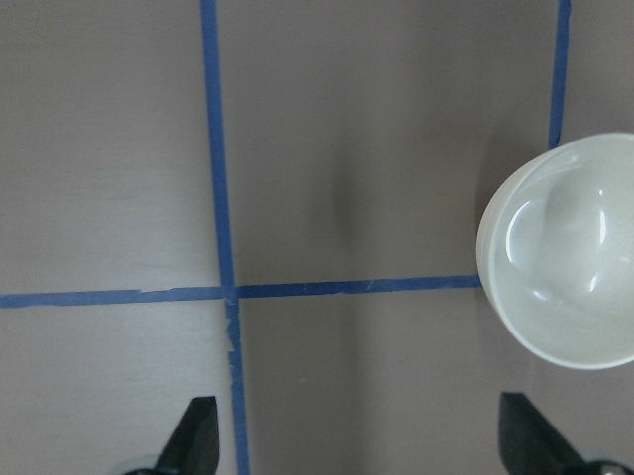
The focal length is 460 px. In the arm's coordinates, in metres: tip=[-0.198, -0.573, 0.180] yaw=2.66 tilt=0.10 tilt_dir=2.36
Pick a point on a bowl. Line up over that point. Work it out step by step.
Bowl: pixel (556, 244)
Going straight down, the gripper lands at: (315, 282)
Gap right in the picture ≈ 0.184 m
Gap up in the picture ≈ 0.023 m
Picture right, in the arm's axes = (cos(yaw), sin(yaw)) = (cos(2.66), sin(2.66)) = (-0.886, 0.463)
Picture up, in the arm's axes = (-sin(yaw), cos(yaw)) = (-0.463, -0.886)
Move = gap right · picture right + gap up · picture up = 0.184 · (-0.886, 0.463) + 0.023 · (-0.463, -0.886) = (-0.174, 0.065) m
Goal = tip + move = (-0.198, -0.573) + (-0.174, 0.065) = (-0.372, -0.508) m
Length of the move = √((-0.174)² + 0.065²) = 0.186 m
Lined up before moving (within 0.02 m)? 0.186 ≥ 0.02, so no
